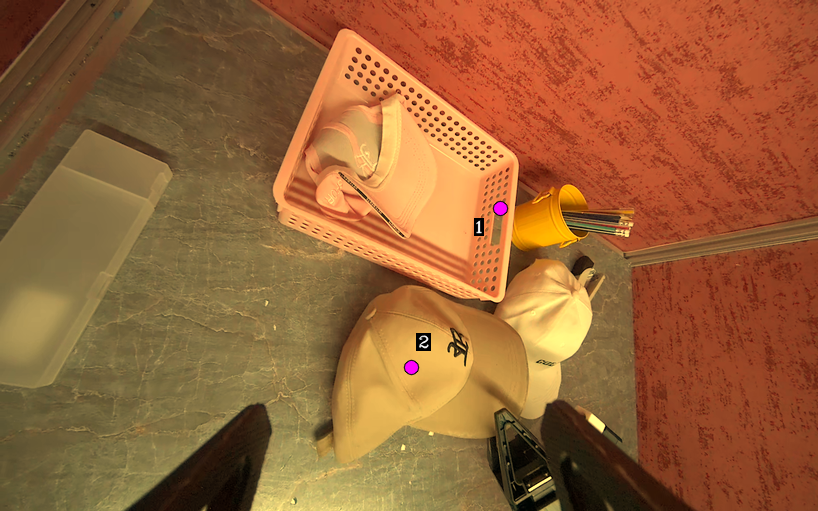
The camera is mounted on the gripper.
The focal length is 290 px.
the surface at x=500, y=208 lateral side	right
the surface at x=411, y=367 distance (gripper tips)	233mm
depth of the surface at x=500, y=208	496mm
